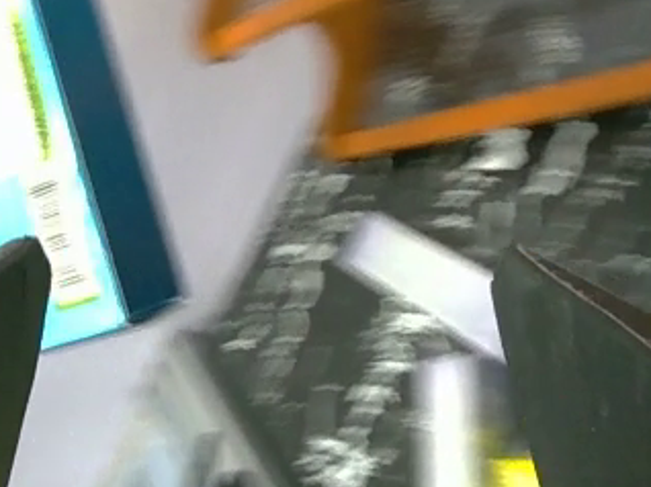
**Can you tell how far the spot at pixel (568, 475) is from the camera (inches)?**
roughly 4.6 inches

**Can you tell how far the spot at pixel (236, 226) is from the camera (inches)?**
roughly 33.9 inches

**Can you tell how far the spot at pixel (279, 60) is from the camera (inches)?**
roughly 31.4 inches

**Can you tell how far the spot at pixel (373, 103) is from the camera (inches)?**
roughly 27.5 inches

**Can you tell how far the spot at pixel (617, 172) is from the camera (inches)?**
roughly 19.5 inches

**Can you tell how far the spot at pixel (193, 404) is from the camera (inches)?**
roughly 31.6 inches

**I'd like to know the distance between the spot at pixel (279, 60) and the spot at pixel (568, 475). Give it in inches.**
roughly 28.3 inches

